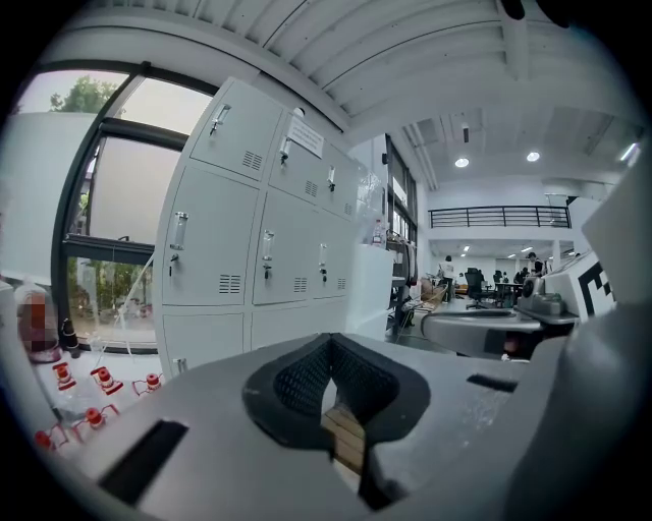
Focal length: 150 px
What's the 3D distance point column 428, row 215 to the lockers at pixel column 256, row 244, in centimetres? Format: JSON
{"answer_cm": 728.5}
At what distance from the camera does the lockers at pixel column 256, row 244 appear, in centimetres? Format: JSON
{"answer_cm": 51.8}
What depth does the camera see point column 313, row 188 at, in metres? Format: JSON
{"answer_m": 0.697}
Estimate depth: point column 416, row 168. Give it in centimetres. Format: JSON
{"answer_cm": 459.7}
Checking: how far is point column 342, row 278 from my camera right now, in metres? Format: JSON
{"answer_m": 0.882}
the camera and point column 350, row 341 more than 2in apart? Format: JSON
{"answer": true}
